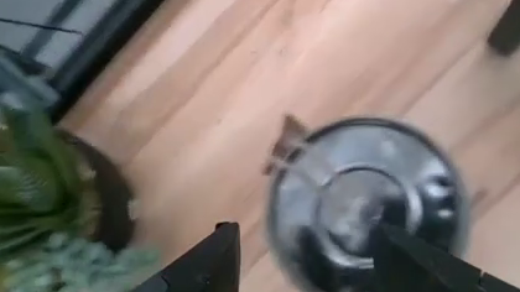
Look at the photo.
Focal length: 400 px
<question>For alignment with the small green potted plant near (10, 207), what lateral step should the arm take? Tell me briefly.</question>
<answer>0.130m left.</answer>
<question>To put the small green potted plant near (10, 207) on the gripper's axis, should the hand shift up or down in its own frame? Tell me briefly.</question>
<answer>Move down.</answer>
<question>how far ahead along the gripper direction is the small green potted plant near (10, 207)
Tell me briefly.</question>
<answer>About 0.068m, forward only.</answer>
